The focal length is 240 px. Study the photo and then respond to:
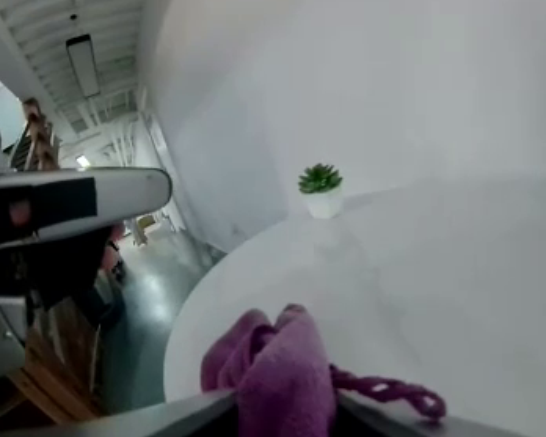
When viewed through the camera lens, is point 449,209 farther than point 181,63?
No

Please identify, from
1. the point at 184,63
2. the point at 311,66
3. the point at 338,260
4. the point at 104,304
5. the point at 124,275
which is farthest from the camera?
the point at 124,275

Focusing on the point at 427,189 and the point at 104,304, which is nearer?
the point at 427,189

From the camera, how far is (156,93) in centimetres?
234.7

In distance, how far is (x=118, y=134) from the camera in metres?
4.115

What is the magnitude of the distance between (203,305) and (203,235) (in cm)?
278.2

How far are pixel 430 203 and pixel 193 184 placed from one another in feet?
7.426

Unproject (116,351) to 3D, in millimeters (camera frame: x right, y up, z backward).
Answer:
(-1228, -954, -1466)

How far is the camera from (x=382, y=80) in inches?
21.29

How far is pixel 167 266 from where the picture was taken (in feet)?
9.255

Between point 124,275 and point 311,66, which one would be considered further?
point 124,275

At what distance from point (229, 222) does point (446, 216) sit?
1733mm

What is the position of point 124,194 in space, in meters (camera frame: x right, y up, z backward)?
(-0.078, 0.015, -0.118)

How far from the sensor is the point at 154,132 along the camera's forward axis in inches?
119.19

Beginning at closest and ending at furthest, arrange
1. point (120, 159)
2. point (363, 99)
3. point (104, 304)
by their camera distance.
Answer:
point (363, 99) < point (104, 304) < point (120, 159)

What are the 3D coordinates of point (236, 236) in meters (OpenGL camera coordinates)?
(-0.300, -0.142, -1.923)

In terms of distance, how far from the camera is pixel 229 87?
3.767 feet

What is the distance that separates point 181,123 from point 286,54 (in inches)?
57.42

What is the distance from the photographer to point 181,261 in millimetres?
2814

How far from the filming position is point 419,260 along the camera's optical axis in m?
0.230

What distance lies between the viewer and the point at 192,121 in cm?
174.8

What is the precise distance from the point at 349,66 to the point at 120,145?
4.980 metres

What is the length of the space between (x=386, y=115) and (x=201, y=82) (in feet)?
3.991
